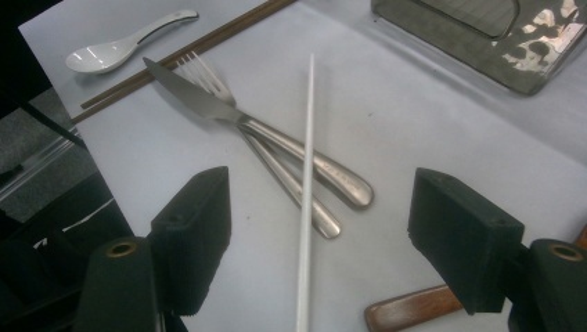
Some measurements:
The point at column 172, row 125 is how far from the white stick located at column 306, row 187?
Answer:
Straight line: 13.3cm.
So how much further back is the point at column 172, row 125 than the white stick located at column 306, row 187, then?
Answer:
It's 5.3cm deeper.
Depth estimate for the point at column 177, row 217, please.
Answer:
It's roughly 7.0cm from the lens.
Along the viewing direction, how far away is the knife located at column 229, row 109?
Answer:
23.6cm or so.
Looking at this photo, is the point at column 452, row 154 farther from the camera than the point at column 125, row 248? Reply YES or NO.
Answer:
YES
